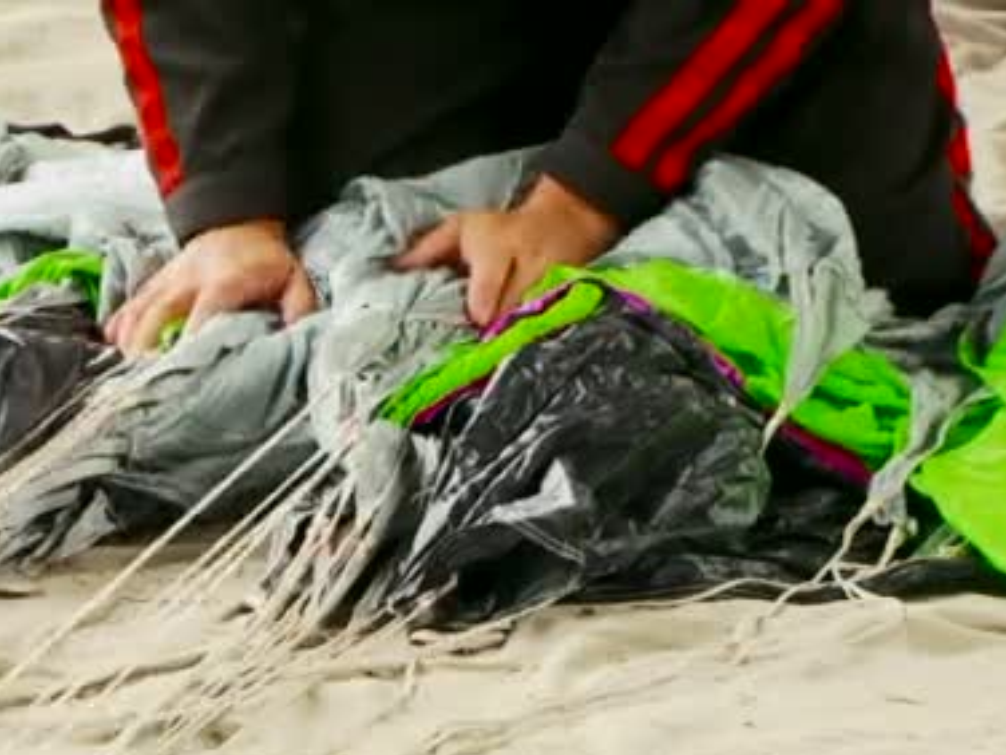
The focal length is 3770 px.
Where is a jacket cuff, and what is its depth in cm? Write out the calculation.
Pixel: (228, 199)
Endpoints: (169, 212), (290, 186)
Size in pixels = √((290 - 169)² + (212 - 186)²) = 124 px
True size ≈ 10.5 cm
Distance = focal length · true size / size in pixels = 3770 · 10.5 / 124 = 319.2 cm
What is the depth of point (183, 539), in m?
3.010
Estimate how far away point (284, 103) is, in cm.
326.4
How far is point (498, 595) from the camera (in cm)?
284.0
